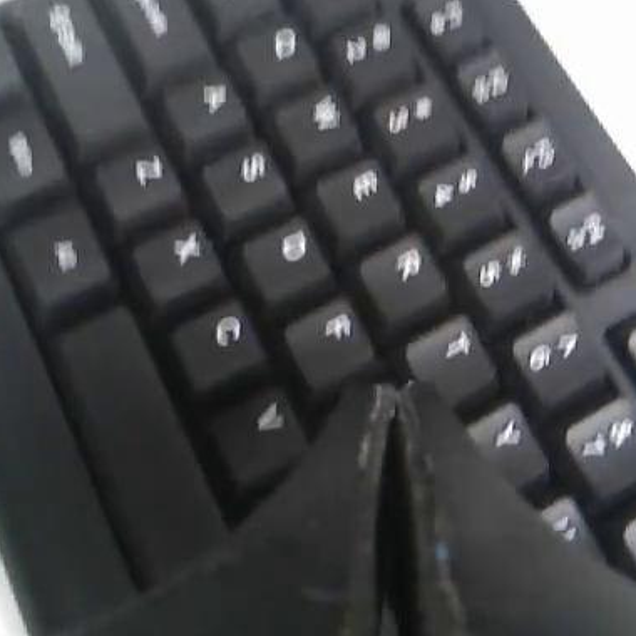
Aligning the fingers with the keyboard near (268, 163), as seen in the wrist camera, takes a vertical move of three centimetres up.
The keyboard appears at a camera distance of seventeen centimetres.
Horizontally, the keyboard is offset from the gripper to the left.
